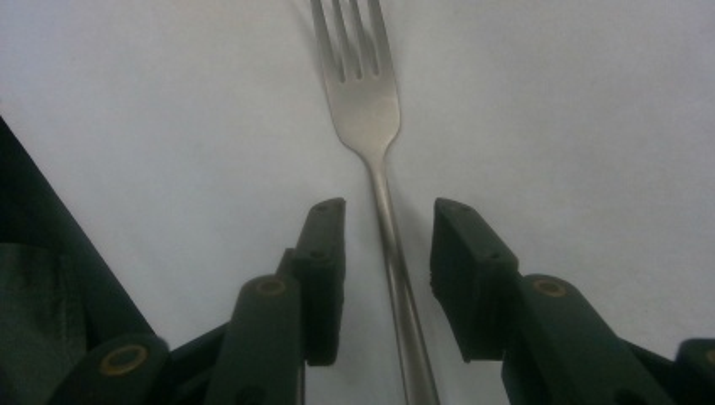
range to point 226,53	13.4 cm
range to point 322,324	7.6 cm
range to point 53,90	13.9 cm
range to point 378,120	12.8 cm
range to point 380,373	12.9 cm
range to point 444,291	9.1 cm
